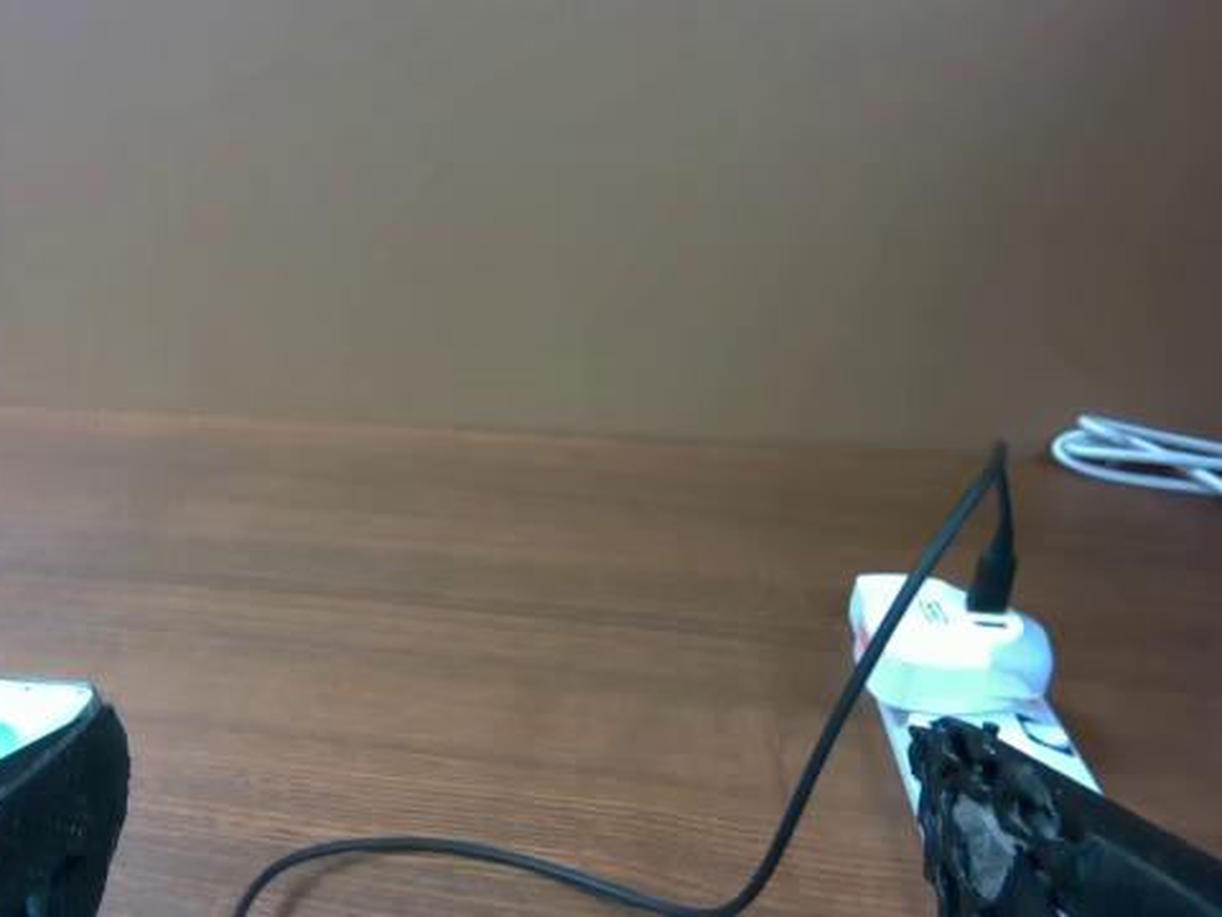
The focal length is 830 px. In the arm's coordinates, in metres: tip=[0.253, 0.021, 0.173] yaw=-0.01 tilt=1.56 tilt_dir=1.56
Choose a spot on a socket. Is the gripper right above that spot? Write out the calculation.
Socket: at (953, 653)
Where the gripper would land: below the image
Error right in the image ≈ 0.170 m
Error up in the image ≈ 0.192 m
Image right, in the arm's axes = (cos(yaw), sin(yaw)) = (cos(-0.01), sin(-0.01)) = (1.000, -0.010)
Image up, in the arm's axes = (-sin(yaw), cos(yaw)) = (0.010, 1.000)
Move = error right · image right + error up · image up = 0.170 · (1.000, -0.010) + 0.192 · (0.010, 1.000) = (0.172, 0.190) m
New position = tip + move = (0.253, 0.021) + (0.172, 0.190) = (0.425, 0.211) m
Length of the move = √(0.172² + 0.190²) = 0.256 m
Lined up (within 0.02 m)? 0.256 ≥ 0.02, so no
